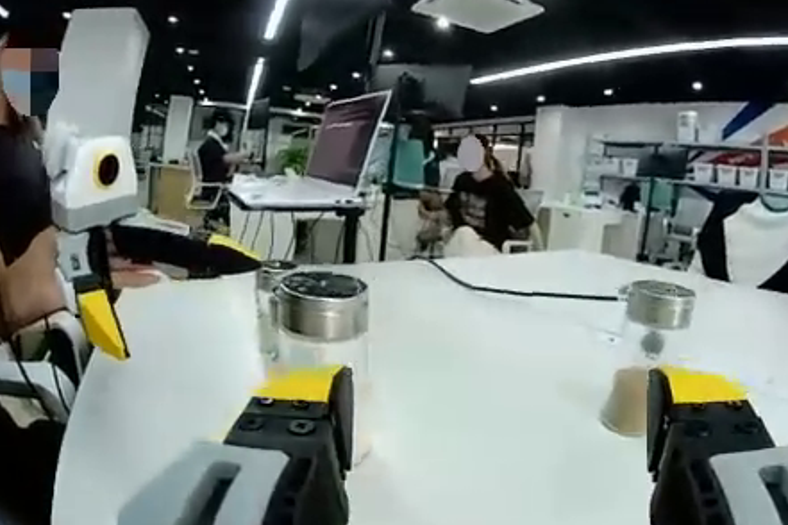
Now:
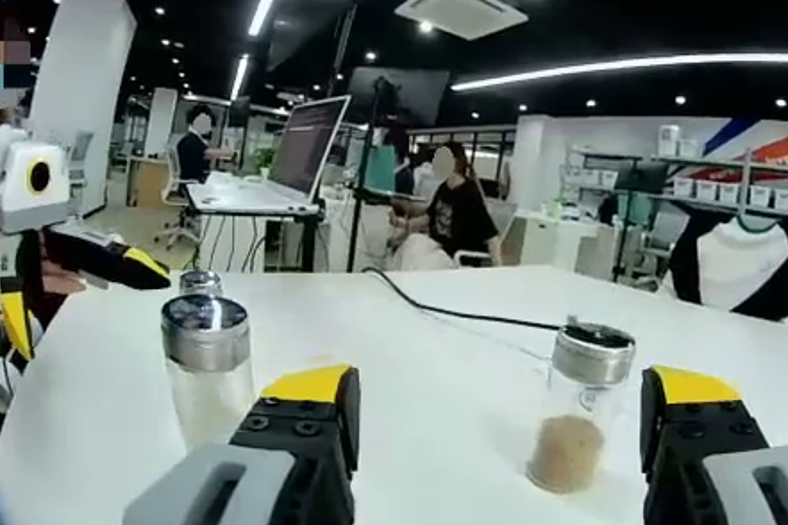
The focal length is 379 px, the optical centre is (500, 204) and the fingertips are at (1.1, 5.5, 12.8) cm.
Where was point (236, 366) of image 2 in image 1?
[357, 335]
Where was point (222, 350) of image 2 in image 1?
[343, 319]
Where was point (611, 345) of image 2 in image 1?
[677, 295]
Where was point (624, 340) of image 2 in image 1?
[686, 291]
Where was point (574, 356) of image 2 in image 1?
[648, 304]
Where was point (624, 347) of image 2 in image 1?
[687, 296]
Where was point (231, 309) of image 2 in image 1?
[349, 281]
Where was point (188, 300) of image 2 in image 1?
[304, 276]
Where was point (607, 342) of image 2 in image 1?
[674, 293]
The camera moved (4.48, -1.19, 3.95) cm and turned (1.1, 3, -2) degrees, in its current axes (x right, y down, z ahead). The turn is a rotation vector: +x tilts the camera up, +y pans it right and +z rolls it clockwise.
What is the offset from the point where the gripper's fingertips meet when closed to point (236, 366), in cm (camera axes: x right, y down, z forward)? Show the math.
Match in image 1: (357, 335)
Lens distortion: too large to triangulate
Depth by eye ≈ 14.8 cm
Right of the camera ≈ -13.8 cm
Down from the camera ≈ 8.5 cm
From the fingertips = (right, down, depth) − fingertips = (-13.8, 8.5, 14.8) − (1.1, 5.5, 12.8) = (-14.9, 3.0, 2.0) cm
Would the fingertips close on that exact spot? no
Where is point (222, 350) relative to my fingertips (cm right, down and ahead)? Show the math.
Match in image 1: (343, 319)
Lens distortion: too large to triangulate
Depth by eye ≈ 14.0 cm
Right of the camera ≈ -13.9 cm
Down from the camera ≈ 7.3 cm
From the fingertips = (right, down, depth) − fingertips = (-13.9, 7.3, 14.0) − (1.1, 5.5, 12.8) = (-15.0, 1.8, 1.2) cm
Would the fingertips close on that exact spot? no
